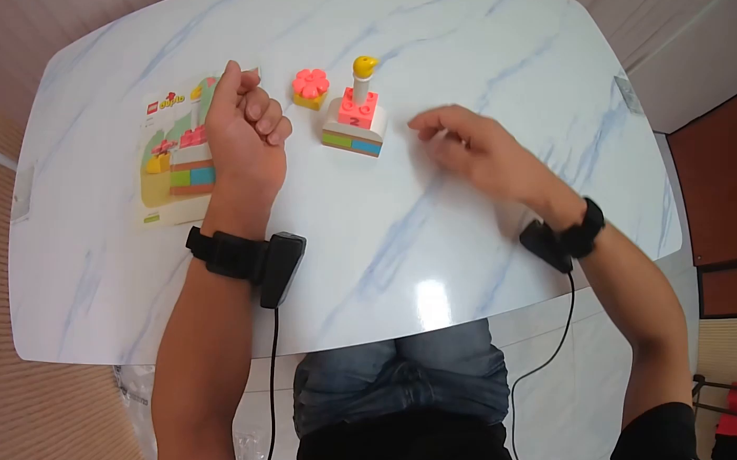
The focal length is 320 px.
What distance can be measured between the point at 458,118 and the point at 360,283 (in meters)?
0.193

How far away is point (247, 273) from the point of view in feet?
0.881

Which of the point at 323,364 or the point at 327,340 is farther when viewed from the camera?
the point at 323,364

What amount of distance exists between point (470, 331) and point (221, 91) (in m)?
0.418

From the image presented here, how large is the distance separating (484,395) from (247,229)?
388mm

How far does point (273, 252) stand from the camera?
278 millimetres

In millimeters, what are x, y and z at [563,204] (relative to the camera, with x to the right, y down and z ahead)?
(176, -24, 253)

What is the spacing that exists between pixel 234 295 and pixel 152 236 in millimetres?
152

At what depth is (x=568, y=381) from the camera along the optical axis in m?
1.048

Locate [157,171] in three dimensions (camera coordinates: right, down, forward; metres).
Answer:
(-0.250, -0.073, 0.323)

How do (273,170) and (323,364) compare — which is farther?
(323,364)

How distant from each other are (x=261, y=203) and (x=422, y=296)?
18.5 centimetres

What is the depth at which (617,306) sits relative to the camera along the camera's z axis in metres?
0.252

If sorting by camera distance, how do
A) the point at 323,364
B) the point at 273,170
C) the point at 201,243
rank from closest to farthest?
the point at 201,243, the point at 273,170, the point at 323,364

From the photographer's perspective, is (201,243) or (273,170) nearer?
(201,243)

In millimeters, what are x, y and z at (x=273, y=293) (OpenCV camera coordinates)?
(-86, 58, 282)

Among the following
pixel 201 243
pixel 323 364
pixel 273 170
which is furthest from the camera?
pixel 323 364

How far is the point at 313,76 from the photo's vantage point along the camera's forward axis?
1.073 feet

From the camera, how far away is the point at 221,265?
253 millimetres

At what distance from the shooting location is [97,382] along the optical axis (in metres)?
0.684

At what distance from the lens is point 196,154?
331 mm

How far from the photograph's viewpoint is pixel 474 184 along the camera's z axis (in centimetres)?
27.8

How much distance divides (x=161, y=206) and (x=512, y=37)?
1.859ft
